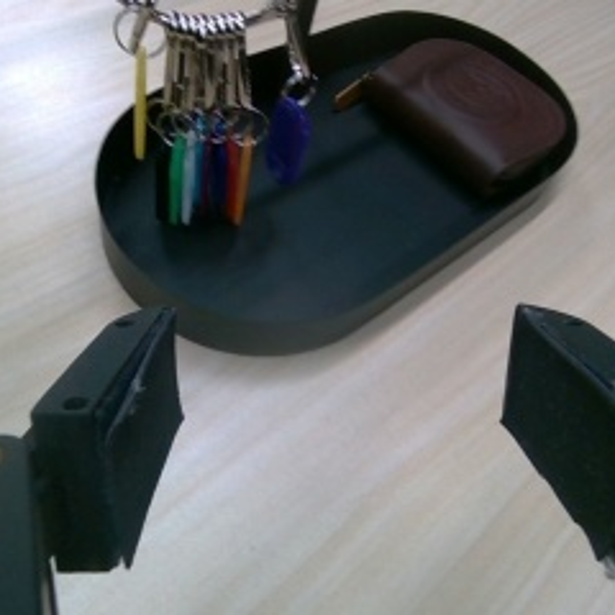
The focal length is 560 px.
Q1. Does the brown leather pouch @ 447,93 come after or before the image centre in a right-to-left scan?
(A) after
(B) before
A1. B

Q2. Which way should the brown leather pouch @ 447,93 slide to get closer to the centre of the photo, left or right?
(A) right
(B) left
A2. B

